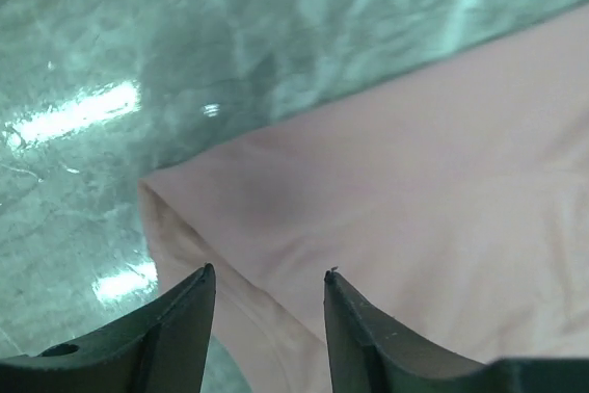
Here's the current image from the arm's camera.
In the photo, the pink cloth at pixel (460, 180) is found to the right of the gripper.
